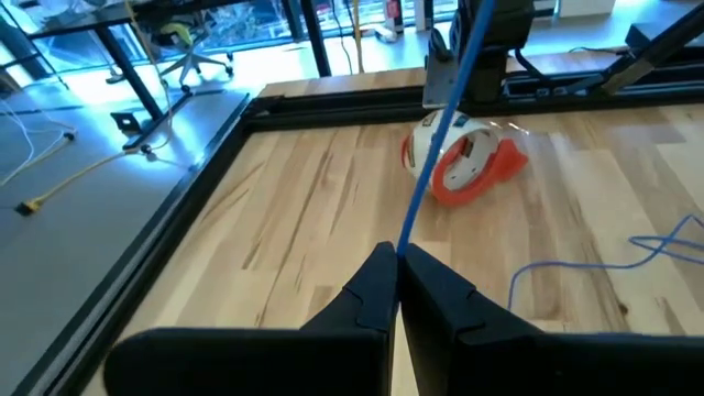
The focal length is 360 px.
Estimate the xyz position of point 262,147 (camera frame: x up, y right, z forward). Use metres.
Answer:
(0.081, -0.141, 0.539)

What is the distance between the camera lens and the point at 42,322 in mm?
1435

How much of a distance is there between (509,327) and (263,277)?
331 millimetres

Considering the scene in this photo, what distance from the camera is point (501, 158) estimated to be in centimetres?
36.2

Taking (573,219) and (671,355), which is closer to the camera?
(671,355)

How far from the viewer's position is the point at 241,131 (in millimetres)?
564

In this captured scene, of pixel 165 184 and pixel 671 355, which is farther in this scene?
pixel 165 184

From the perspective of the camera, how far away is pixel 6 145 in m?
2.811

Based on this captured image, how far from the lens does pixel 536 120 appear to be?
464 mm

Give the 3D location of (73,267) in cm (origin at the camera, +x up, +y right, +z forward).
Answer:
(-31.2, -132.3, 165.0)

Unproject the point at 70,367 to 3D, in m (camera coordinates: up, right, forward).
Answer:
(-0.145, -0.246, 0.305)

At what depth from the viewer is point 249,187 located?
18.67 inches

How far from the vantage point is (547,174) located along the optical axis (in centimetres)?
39.0

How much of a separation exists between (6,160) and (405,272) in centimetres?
365.6

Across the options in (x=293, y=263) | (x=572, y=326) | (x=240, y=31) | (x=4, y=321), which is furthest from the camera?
(x=240, y=31)

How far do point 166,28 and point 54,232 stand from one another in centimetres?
162.3

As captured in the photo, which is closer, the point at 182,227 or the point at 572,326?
the point at 572,326

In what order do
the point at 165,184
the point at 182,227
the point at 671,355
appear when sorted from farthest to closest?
the point at 165,184
the point at 182,227
the point at 671,355

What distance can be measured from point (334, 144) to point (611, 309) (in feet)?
1.207

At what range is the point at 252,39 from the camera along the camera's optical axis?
10.773 feet

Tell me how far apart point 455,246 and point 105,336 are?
342 mm

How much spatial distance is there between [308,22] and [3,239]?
2.024m

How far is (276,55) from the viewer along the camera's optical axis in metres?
3.134
